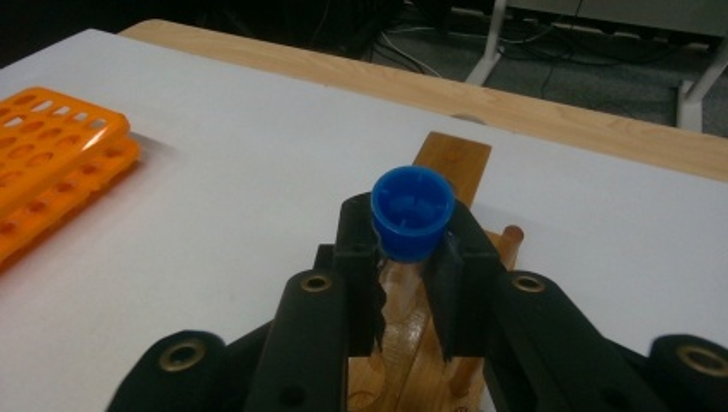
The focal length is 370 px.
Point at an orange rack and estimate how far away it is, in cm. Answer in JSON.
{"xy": [69, 148], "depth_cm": 27.4}
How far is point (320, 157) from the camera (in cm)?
32.9
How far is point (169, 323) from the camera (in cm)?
23.1
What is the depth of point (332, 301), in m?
0.064
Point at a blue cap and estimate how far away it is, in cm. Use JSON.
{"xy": [412, 196], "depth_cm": 9.1}
